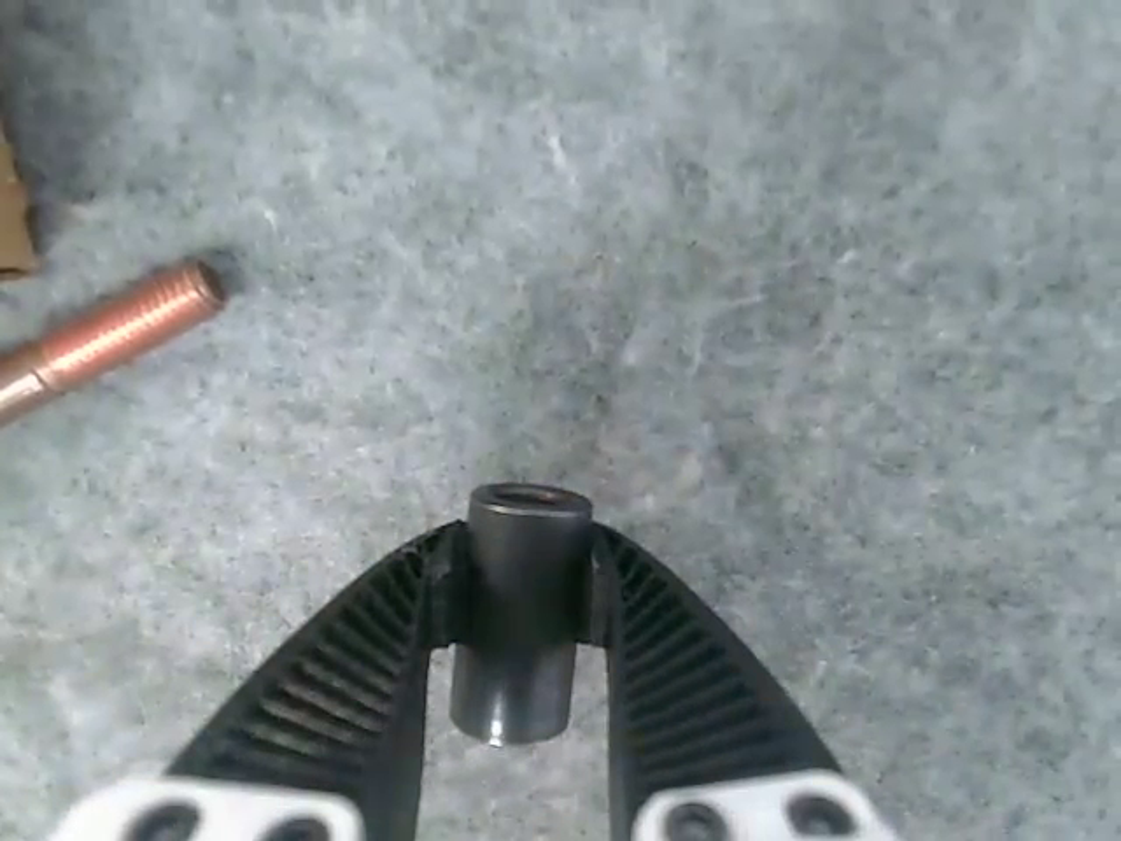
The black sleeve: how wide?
1.8 cm or so.
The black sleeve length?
Best guess, 3.9 cm.
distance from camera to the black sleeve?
Maybe 11.6 cm.
